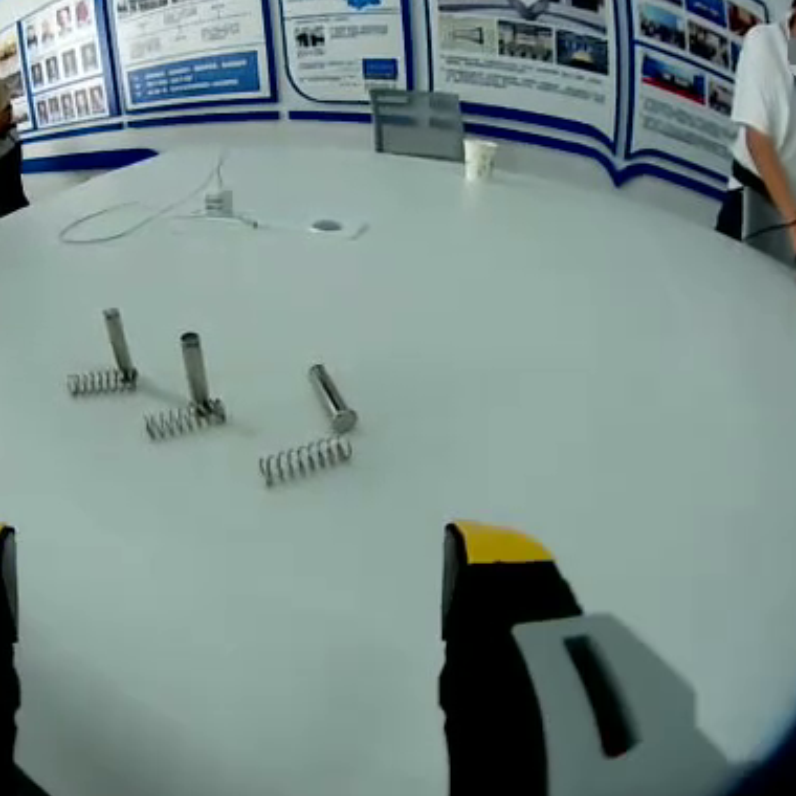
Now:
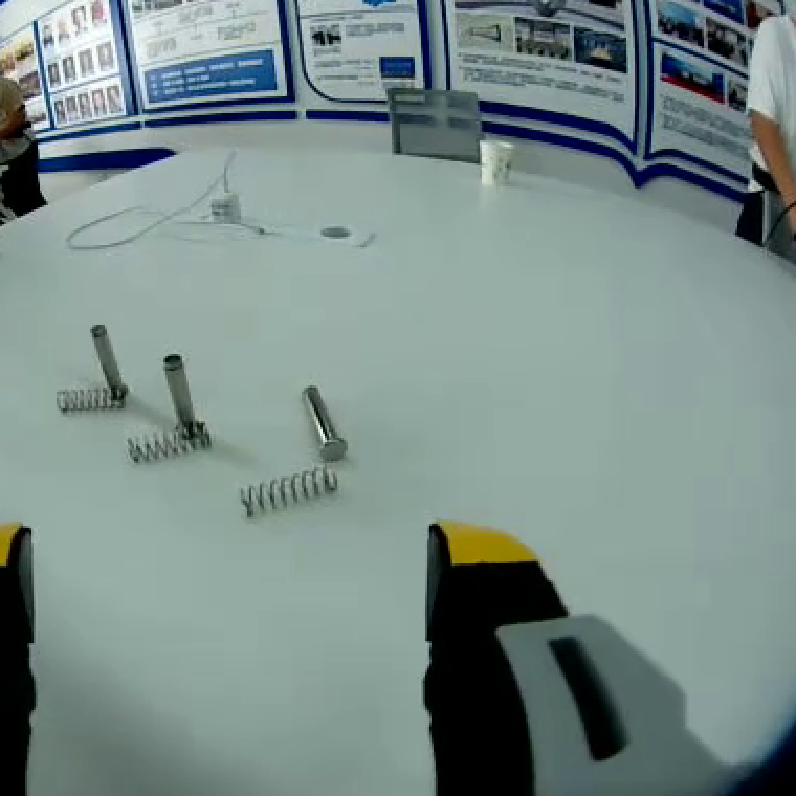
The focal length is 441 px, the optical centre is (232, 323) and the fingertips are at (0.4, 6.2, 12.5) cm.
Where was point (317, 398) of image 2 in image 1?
[324, 375]
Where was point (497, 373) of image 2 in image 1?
[492, 353]
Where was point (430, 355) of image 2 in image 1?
[427, 335]
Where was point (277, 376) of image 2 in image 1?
[281, 353]
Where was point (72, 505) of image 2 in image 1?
[84, 484]
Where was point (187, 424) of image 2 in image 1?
[202, 401]
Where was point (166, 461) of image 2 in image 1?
[181, 437]
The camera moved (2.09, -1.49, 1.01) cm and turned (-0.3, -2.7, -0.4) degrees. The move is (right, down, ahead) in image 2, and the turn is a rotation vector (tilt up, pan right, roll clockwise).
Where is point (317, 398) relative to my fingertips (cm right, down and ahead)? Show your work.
Same point in image 1: (324, 375)
Lens distortion: small
Corrected for the turn = (324, 375) rotated by (0.3, 2.7, 0.4) degrees = (345, 374)
Disparity in x = 345 - 317 = 28 px
Pixels from centre = 345 - 232 = 113 px
Depth = (focal length * move right - pixels from centre * move ahead) / disparity = (441 * 2.09 - 113 * 1.01) / 28 = (921.69 - 114.13) / 28 = 807.56 / 28 = 28.8 cm
Right of the camera ~ 5.7 cm
Down from the camera ~ 5.0 cm
Offset = (right, down, depth) - fingertips = (5.7, 5.0, 28.8) - (0.4, 6.2, 12.5) = (5.3, -1.2, 16.3) cm
Between the fingers? no
